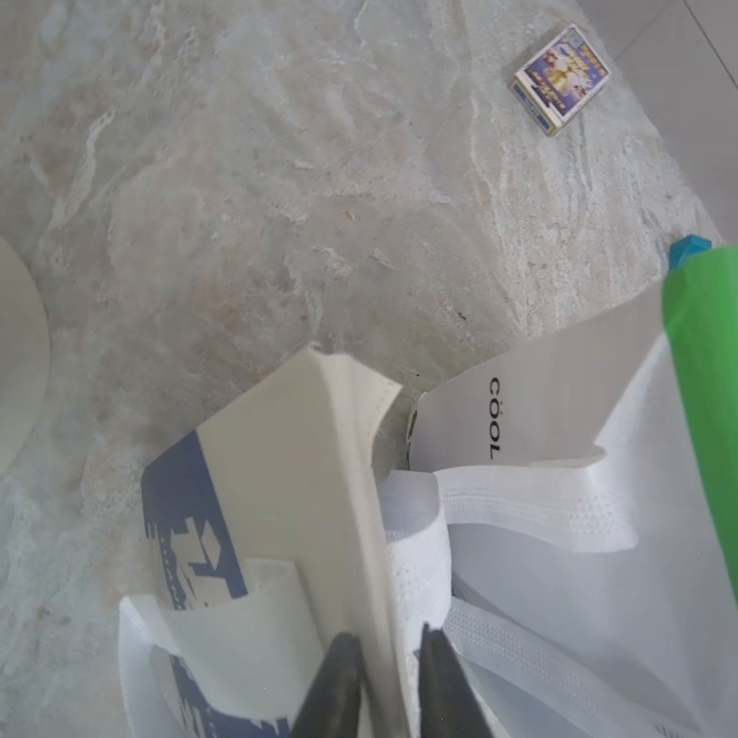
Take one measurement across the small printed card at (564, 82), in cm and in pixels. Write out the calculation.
Actual size ≈ 6.1 cm
Endpoints: (538, 53), (584, 104)
Size in pixels = √((584 - 538)² + (104 - 53)²) = 69 px
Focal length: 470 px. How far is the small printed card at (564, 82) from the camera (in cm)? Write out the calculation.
Distance = focal length · actual size / size in pixels = 470 · 6.1 / 69 = 41.6 cm
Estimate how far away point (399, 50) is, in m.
0.406
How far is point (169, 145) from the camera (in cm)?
33.9
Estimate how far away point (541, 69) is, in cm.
43.1
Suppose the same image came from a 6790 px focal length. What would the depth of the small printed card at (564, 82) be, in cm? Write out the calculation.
Distance = focal length · actual size / size in pixels = 6790 · 6.1 / 69 = 600.3 cm
